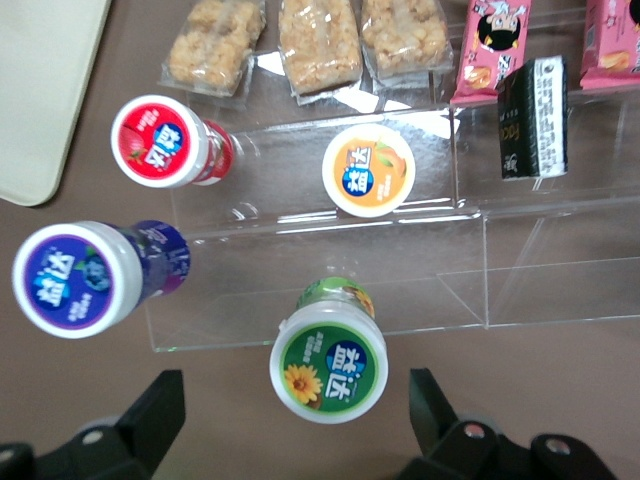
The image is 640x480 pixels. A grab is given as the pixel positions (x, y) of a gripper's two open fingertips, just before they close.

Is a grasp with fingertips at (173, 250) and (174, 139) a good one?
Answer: No

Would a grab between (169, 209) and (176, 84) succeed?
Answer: Yes

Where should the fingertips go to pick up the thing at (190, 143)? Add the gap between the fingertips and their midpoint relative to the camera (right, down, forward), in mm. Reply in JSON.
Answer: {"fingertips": [[164, 202], [188, 91]], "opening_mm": 76, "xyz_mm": [-99, -62, 258]}

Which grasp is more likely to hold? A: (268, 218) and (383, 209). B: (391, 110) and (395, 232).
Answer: B

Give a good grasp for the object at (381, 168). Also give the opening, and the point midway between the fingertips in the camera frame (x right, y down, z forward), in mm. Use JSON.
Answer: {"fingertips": [[322, 133], [408, 211]], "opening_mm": 77, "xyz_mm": [27, -45, 254]}

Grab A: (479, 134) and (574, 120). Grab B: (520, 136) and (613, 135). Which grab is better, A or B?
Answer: A

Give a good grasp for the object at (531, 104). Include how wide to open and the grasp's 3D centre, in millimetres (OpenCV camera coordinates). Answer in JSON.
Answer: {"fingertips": [[479, 126], [574, 117]], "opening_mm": 66, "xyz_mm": [142, -83, 268]}

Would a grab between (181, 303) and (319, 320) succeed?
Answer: No

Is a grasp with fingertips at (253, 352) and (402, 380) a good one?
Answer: Yes

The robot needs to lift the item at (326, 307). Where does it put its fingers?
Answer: [[261, 335], [401, 352]]

